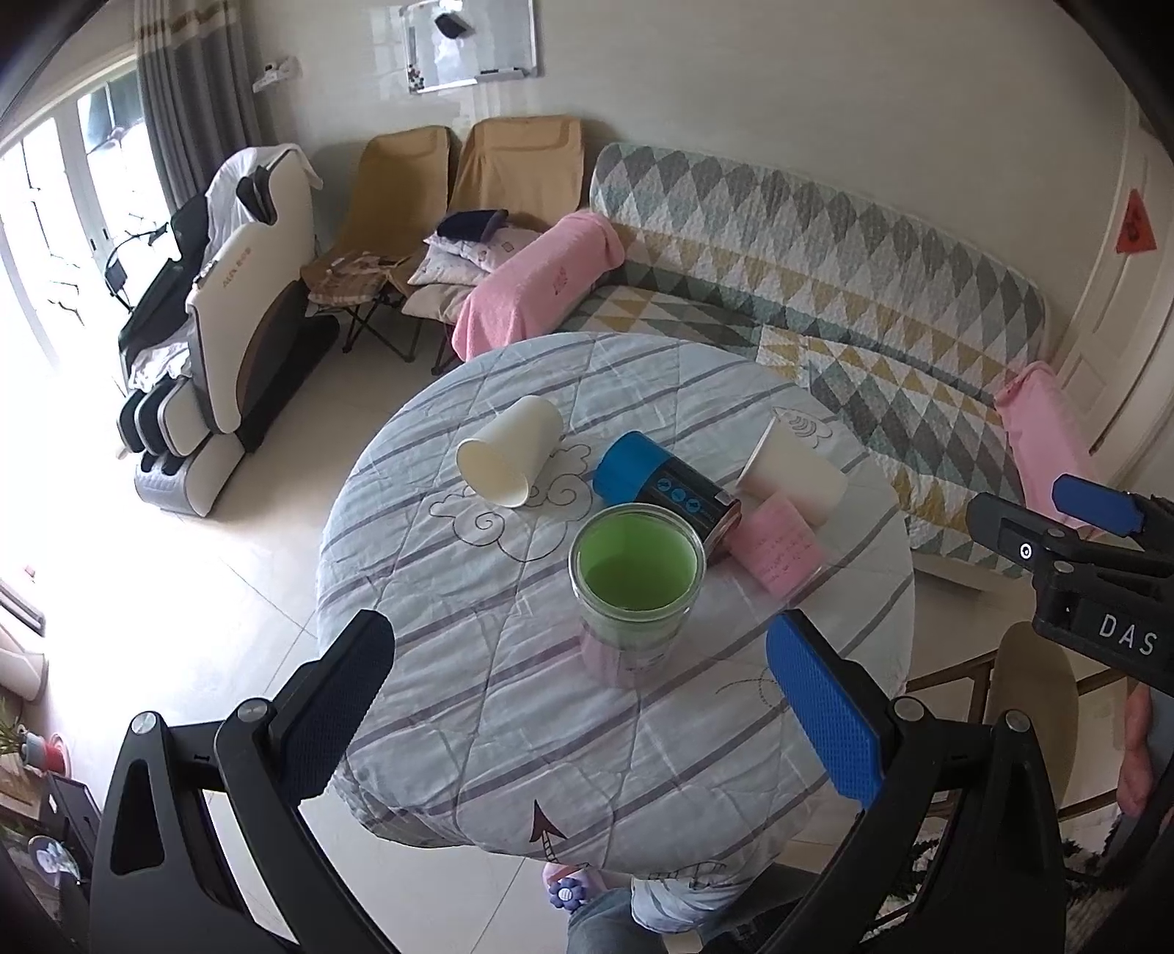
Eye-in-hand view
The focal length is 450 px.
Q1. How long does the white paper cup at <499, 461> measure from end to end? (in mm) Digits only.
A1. 101

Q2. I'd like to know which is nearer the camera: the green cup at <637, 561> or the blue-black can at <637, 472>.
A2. green cup

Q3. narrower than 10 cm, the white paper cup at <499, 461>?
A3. yep

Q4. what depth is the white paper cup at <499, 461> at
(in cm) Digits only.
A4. 35.8

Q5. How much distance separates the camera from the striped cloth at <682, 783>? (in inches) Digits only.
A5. 9.8

